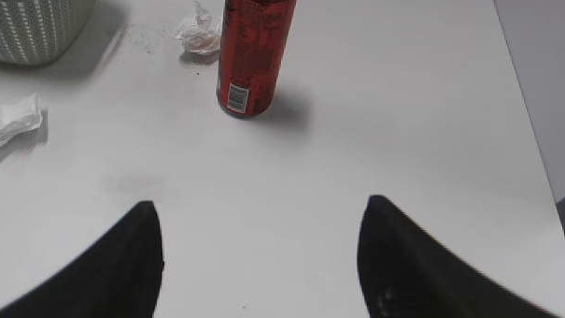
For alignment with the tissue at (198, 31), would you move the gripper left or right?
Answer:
Going by the photo, left.
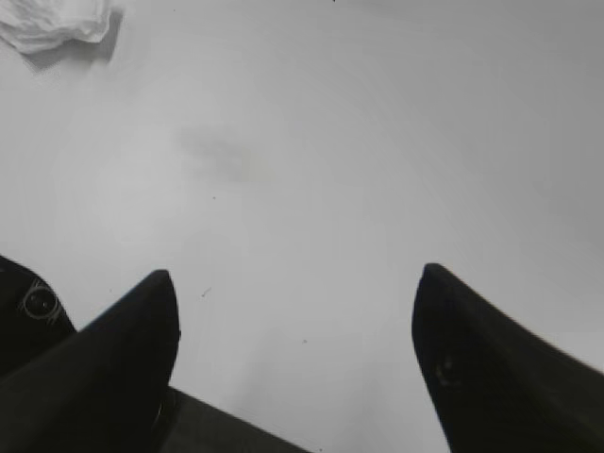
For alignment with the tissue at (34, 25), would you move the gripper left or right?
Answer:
Going by the photo, left.
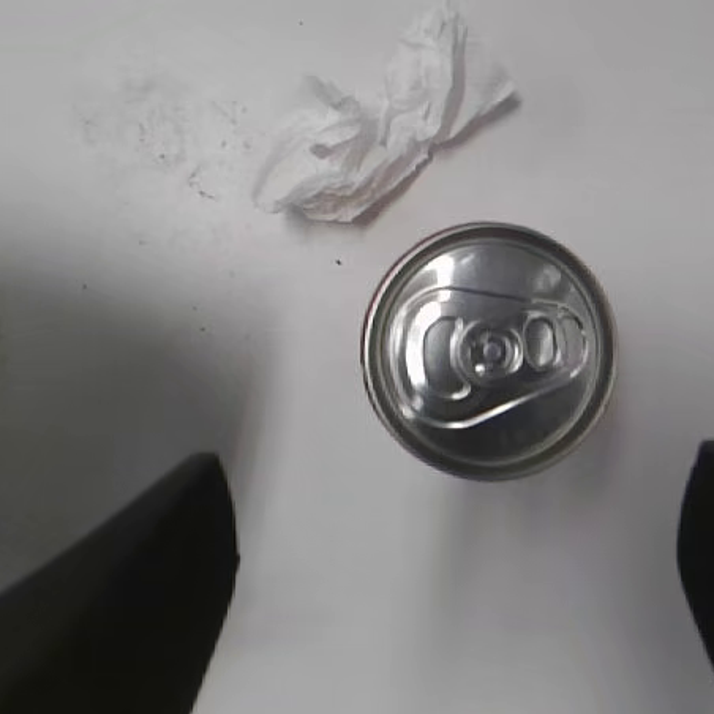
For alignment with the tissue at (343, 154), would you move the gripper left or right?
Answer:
Going by the photo, left.
